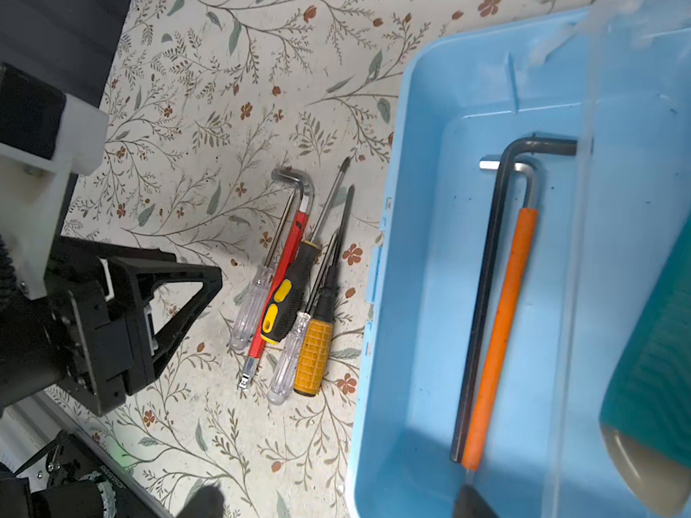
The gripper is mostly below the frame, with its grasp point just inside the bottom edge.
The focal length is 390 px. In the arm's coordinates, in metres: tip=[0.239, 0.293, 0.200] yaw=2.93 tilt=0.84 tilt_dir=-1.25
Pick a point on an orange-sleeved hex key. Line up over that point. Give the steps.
Orange-sleeved hex key: at (503, 333)
Going straight down, the gripper lands at: (471, 431)
Gap right in the image ≈ 0.024 m
Gap up in the image ≈ 0.056 m
Image right, in the arm's axes = (cos(yaw), sin(yaw)) = (cos(2.93), sin(2.93)) = (-0.978, 0.210)
Image up, in the arm's axes = (-sin(yaw), cos(yaw)) = (-0.210, -0.978)
Move = gap right · image right + gap up · image up = 0.024 · (-0.978, 0.210) + 0.056 · (-0.210, -0.978) = (-0.035, -0.050) m
Goal = tip + move = (0.239, 0.293) + (-0.035, -0.050) = (0.204, 0.243) m
Length of the move = √((-0.035)² + (-0.050)²) = 0.061 m
Lined up already (within 0.02 m)? 0.061 ≥ 0.02, so no
